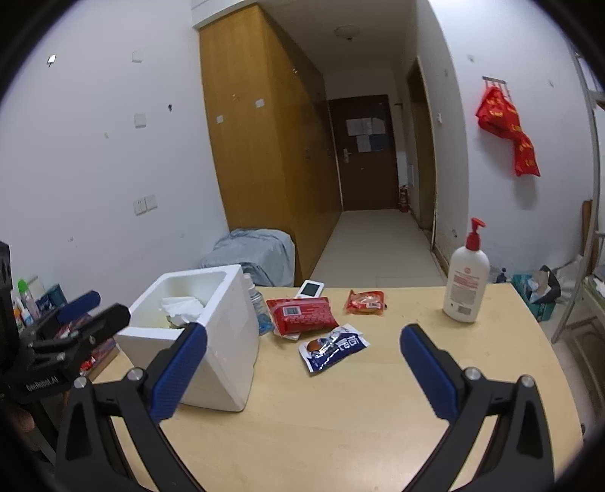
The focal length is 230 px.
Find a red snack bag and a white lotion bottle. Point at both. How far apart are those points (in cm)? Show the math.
Red snack bag: pixel (364, 303), depth: about 45.4 cm
White lotion bottle: pixel (469, 263), depth: about 31.7 cm
Gap across the image: about 17.5 cm
Depth gap = 45.4 - 31.7 = 13.7 cm
Straight-line distance = sqrt(gap across the image^2 + depth gap^2) = sqrt(17.5^2 + 13.7^2) = 22.2 cm
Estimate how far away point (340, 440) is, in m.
0.223
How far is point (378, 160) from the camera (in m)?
3.544
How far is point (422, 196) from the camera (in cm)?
257.8
